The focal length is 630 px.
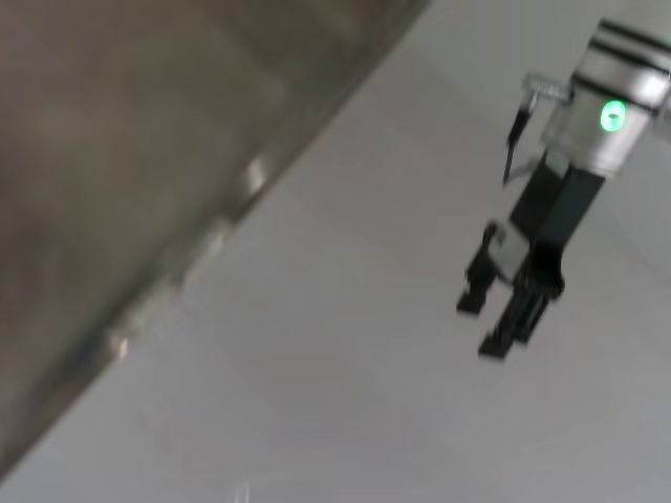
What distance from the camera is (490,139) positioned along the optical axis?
719 mm

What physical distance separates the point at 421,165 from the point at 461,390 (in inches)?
9.50

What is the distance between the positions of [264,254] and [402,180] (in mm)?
176

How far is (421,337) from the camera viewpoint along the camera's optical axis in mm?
608

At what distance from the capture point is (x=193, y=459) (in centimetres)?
50.9

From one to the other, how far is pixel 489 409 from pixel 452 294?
115 millimetres

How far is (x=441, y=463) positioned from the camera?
1.866 ft

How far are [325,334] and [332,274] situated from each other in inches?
2.37

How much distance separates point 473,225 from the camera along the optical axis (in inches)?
26.61

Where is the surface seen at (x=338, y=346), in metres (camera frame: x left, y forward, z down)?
(0.004, 0.579, 0.085)

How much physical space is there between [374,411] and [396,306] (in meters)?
0.10

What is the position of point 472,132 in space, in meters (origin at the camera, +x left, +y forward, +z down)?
(-0.146, 0.717, -0.136)

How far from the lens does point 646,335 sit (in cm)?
69.1

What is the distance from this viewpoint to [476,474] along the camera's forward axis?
22.60 inches

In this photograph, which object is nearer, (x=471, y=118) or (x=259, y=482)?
(x=259, y=482)

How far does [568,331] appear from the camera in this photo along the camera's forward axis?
2.174 ft

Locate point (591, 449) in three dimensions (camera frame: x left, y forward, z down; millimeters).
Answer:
(-240, 619, 189)

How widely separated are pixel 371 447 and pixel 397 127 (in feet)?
1.11

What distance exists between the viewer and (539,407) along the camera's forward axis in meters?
0.62
